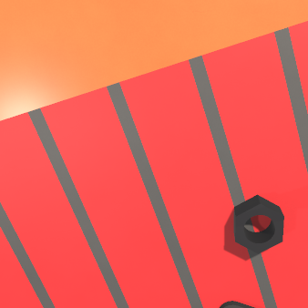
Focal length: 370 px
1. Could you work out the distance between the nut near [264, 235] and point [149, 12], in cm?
16.2 cm.
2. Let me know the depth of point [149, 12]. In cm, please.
23.2 cm.
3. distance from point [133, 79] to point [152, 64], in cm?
1.5 cm.
